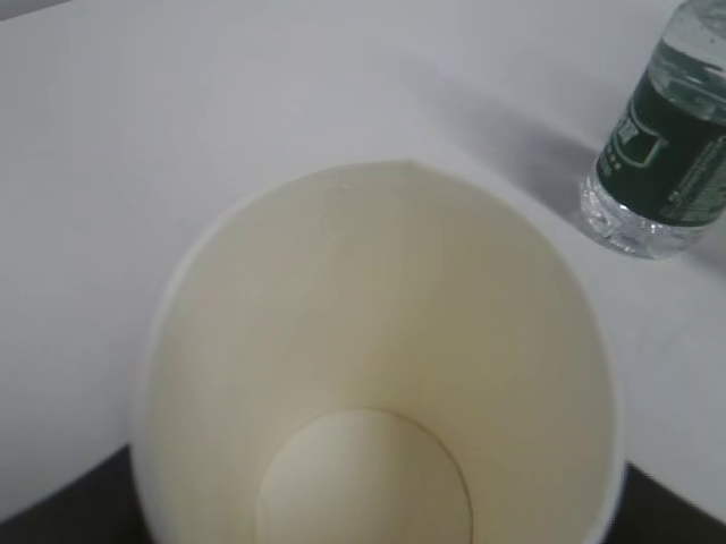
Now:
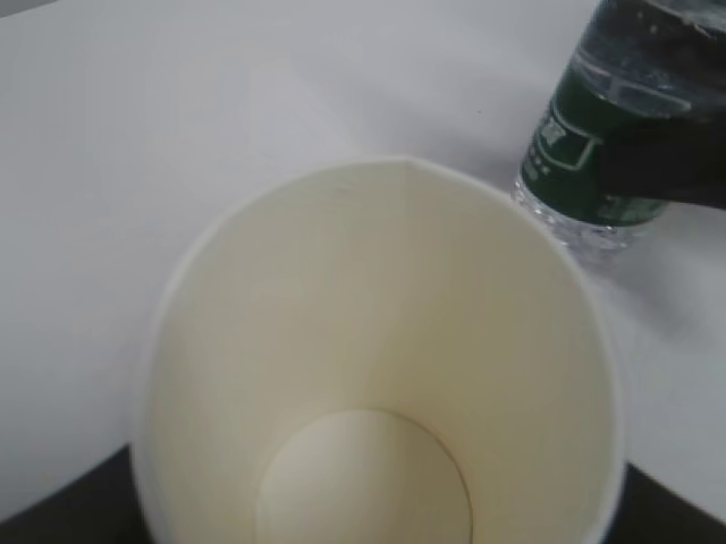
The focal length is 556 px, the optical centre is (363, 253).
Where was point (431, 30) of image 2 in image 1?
[436, 35]
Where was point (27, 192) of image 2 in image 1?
[34, 192]
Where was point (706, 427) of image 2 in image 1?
[708, 433]
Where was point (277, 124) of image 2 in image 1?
[282, 127]
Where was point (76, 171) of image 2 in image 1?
[83, 172]
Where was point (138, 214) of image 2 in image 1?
[145, 215]
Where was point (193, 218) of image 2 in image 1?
[199, 219]
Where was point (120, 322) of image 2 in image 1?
[126, 322]
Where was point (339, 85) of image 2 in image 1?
[345, 89]
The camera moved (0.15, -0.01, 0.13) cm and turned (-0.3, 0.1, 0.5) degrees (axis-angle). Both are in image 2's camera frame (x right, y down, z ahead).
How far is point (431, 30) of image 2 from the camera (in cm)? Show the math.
Match in image 1: (436, 35)
Lens distortion: small
Corrected for the turn = (436, 35) rotated by (0.3, -0.1, -0.5) degrees = (433, 31)
Parallax in x = 433 - 431 = 2 px, too small to triangulate
Depth: about 38.1 cm
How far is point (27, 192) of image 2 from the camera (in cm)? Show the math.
Match in image 1: (34, 192)
Lens distortion: small
Corrected for the turn = (34, 192) rotated by (0.3, -0.1, -0.5) degrees = (32, 192)
Parallax in x = 32 - 27 = 5 px, too small to triangulate
Depth: about 26.0 cm
